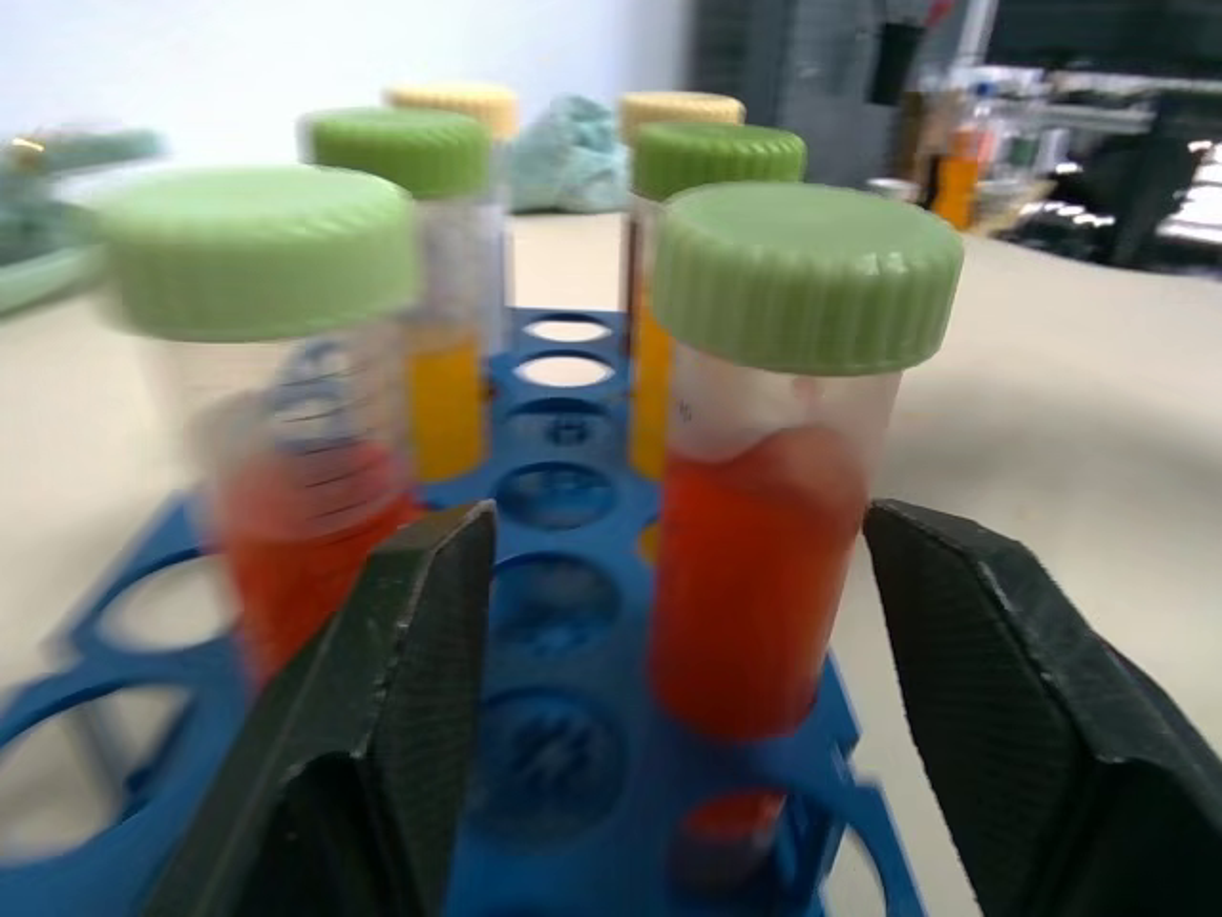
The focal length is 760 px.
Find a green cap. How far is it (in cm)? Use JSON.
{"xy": [783, 277], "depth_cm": 7.3}
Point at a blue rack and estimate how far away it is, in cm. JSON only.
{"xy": [613, 812], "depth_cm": 10.2}
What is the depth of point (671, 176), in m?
0.151
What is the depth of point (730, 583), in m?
0.094
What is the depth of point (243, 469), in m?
0.100
